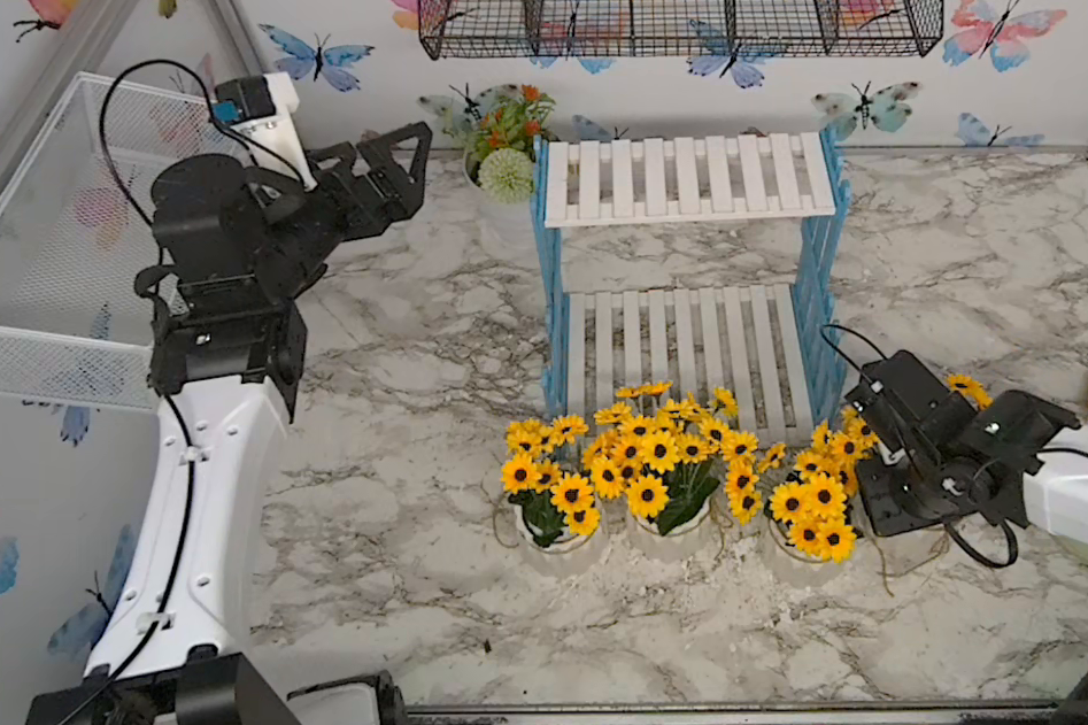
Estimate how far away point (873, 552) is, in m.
0.88
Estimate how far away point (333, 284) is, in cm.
108.9
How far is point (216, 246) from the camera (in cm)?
54.2
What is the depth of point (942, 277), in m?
1.10
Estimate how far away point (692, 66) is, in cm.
116.6
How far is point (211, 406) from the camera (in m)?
0.51
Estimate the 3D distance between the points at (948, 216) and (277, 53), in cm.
91.6
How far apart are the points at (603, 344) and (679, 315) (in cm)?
9.9
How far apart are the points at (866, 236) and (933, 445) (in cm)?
53.5
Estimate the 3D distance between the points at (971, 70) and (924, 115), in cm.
9.6
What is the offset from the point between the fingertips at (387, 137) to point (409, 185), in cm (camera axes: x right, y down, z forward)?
3.5, 4.5, -5.5
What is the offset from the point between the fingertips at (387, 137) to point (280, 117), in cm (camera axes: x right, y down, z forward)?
-4.8, -0.3, -10.0
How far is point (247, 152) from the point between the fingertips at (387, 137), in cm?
13.4
